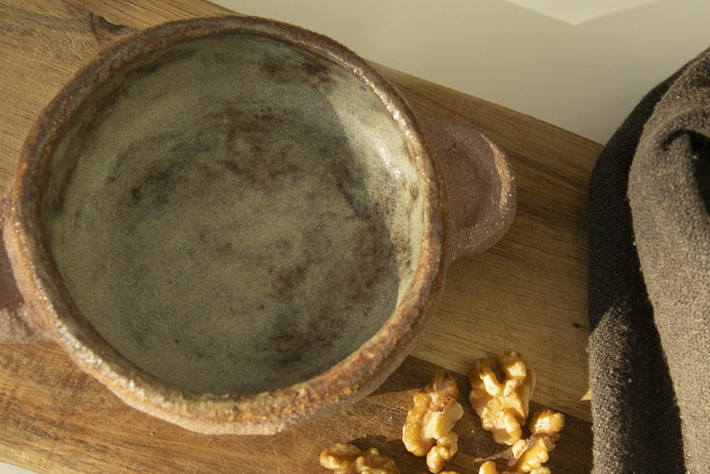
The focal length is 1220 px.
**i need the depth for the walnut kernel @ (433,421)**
35.7 cm

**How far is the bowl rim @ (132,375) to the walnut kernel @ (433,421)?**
10.3 cm

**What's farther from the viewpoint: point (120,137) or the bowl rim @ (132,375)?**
point (120,137)

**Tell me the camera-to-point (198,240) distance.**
36.7 cm

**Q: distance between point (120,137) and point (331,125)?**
6.4 cm

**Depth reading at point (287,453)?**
36.0 cm

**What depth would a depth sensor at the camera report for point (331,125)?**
36.6 cm

